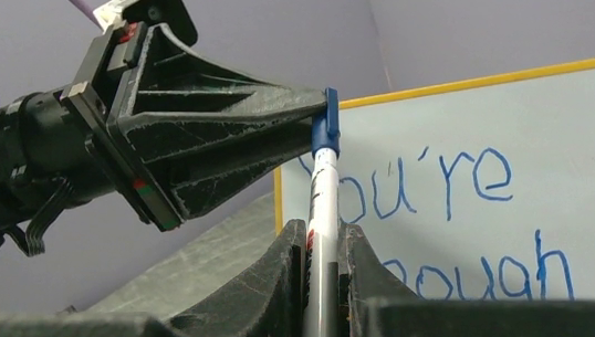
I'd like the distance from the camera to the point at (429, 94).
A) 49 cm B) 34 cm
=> B
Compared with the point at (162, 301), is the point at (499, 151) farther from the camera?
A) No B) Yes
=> A
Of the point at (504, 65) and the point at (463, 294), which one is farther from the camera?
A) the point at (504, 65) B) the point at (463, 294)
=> A
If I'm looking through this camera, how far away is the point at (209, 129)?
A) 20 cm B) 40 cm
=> A
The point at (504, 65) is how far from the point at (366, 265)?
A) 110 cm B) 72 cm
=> B
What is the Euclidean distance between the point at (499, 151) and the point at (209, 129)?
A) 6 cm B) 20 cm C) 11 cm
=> B
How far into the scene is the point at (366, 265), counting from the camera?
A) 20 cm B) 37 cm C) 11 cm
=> C
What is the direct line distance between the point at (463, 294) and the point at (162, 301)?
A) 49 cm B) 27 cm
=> A
